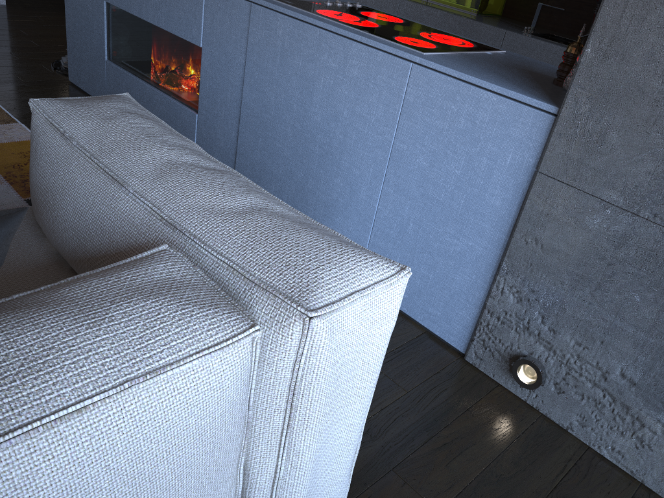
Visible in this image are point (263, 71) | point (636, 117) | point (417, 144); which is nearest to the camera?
point (636, 117)

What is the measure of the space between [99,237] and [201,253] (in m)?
0.27

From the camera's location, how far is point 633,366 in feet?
4.87

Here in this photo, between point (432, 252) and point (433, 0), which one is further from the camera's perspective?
point (433, 0)

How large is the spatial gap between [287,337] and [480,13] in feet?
13.7

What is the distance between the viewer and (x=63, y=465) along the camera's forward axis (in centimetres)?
65

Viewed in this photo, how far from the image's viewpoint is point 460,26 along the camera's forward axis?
409cm

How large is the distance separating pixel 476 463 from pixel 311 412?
2.41 ft

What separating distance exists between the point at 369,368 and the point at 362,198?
1065 mm

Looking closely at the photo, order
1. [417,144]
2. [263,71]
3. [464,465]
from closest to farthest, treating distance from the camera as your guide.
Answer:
[464,465], [417,144], [263,71]

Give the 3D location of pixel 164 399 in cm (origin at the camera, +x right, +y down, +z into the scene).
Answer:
(-21, 19, 73)

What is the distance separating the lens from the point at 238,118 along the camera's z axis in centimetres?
242

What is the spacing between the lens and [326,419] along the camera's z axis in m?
1.01

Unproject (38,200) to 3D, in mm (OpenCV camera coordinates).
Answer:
(-668, -118, 1309)

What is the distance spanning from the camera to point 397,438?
5.04 ft

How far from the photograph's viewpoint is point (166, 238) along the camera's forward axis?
1.04 meters

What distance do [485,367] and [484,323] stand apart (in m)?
0.15

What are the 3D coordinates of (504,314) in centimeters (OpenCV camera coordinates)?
(52, 18, 172)

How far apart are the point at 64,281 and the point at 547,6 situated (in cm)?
444

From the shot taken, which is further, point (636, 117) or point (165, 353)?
point (636, 117)

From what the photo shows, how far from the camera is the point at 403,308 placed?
2.02m

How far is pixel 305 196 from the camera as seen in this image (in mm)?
2237

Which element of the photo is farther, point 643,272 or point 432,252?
point 432,252
